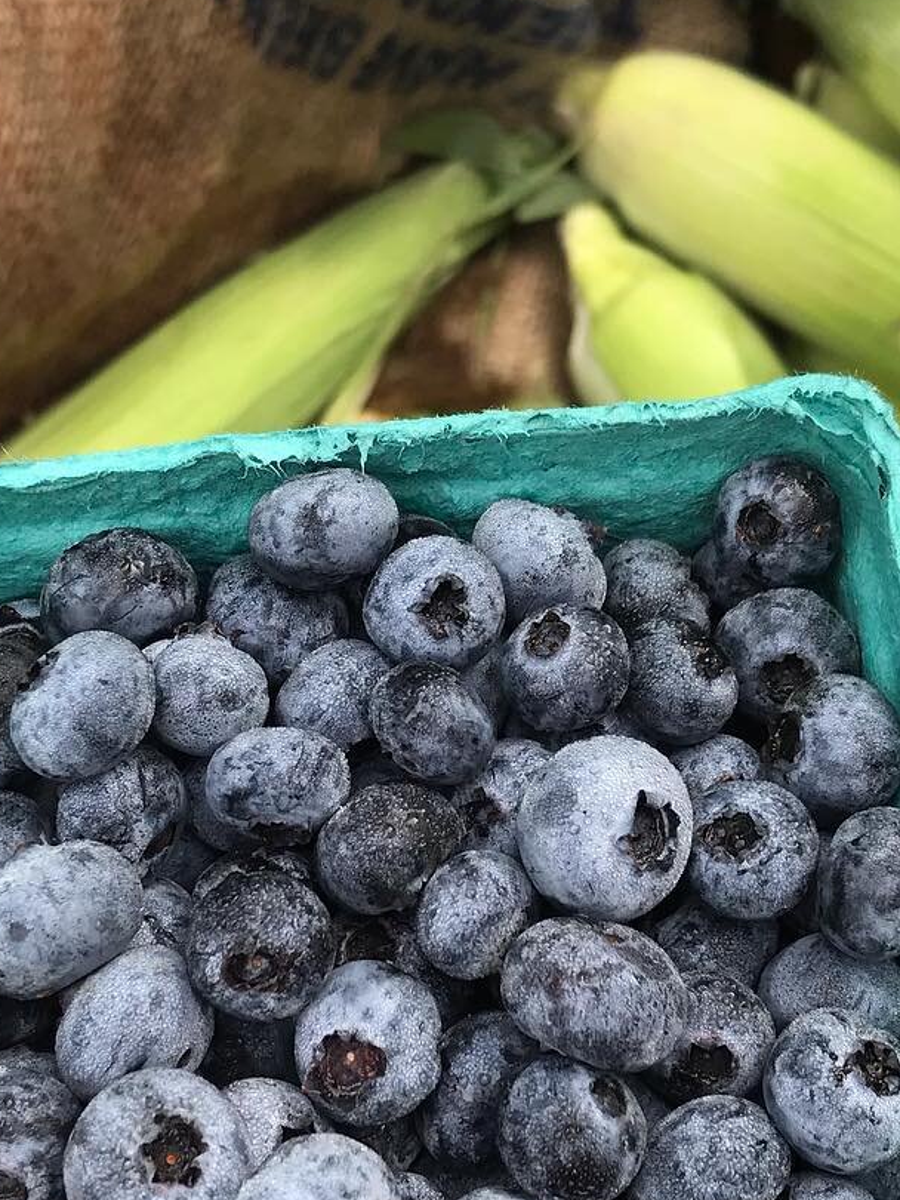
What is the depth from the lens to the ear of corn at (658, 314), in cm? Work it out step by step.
Edges: (569, 365), (786, 367)
Actual span parallel to the image plane ≈ 4.0 cm
Span in pixels = √((786 - 569)² + (367 - 365)²) = 217 px
Focal length ≈ 2260 px
Depth = focal length × actual span / span in pixels = 2260 × 4.0 / 217 = 41.7 cm
